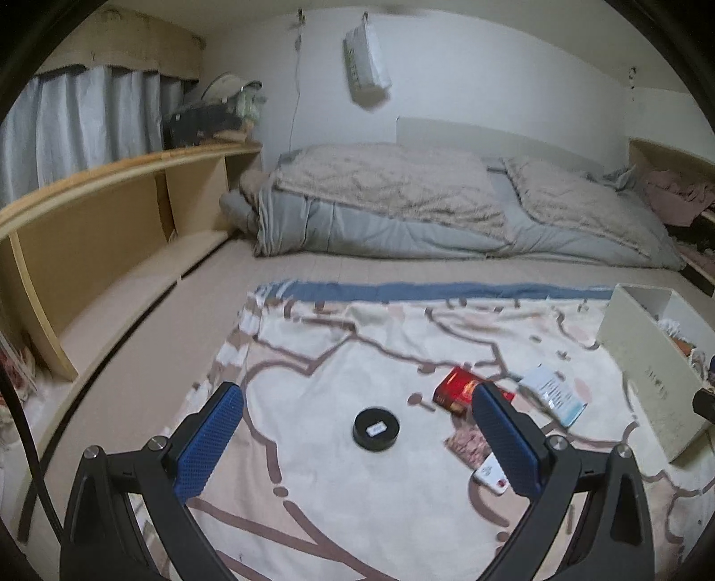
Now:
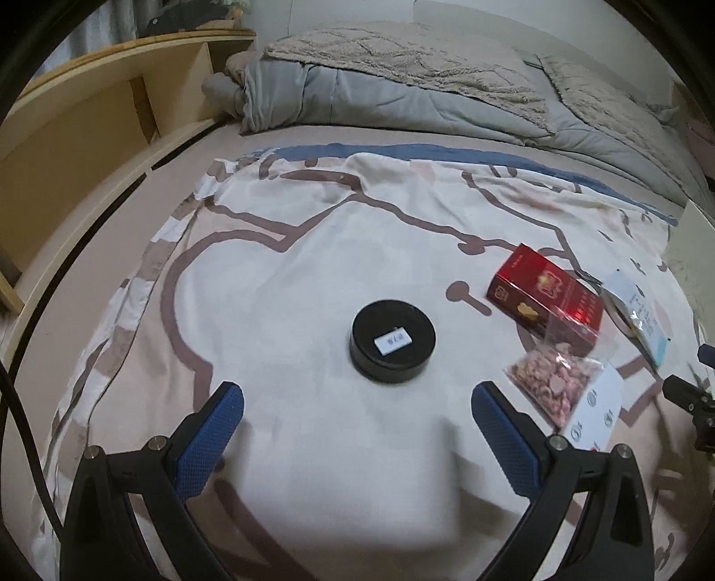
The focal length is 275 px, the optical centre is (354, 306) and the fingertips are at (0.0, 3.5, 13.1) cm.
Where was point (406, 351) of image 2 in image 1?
[384, 434]
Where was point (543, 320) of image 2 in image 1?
[466, 412]
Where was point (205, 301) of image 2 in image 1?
[265, 406]
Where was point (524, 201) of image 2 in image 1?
[469, 326]
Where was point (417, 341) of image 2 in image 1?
[390, 428]
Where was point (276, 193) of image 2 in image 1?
[299, 332]
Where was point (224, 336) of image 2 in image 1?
[280, 426]
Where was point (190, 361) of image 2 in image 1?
[261, 440]
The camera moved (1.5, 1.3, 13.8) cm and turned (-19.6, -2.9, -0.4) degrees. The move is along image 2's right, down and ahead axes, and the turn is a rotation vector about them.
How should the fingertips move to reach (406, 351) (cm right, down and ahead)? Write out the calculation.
Same point in image 1: (384, 434)
Lens distortion: too large to triangulate
Depth ≈ 14.2 cm
Right of the camera = (x - centre x) * depth / focal length = (406 - 354) * 14.2 / 275 = 2.7 cm
Down from the camera = (y - centre y) * depth / focal length = (351 - 306) * 14.2 / 275 = 2.3 cm
From the fingertips = (right, down, depth) - fingertips = (2.7, 2.3, 14.2) - (0.0, 3.5, 13.1) = (2.7, -1.2, 1.1) cm
If I closed now, would that point be between the fingertips? maybe
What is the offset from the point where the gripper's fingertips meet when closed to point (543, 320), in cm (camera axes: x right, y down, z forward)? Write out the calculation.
Same point in image 1: (466, 412)
Lens distortion: too large to triangulate
Depth ≈ 14.8 cm
Right of the camera ≈ 12.2 cm
Down from the camera ≈ 0.9 cm
From the fingertips = (right, down, depth) - fingertips = (12.2, 0.9, 14.8) - (0.0, 3.5, 13.1) = (12.2, -2.6, 1.7) cm
If I closed now, would that point be between the fingertips? no
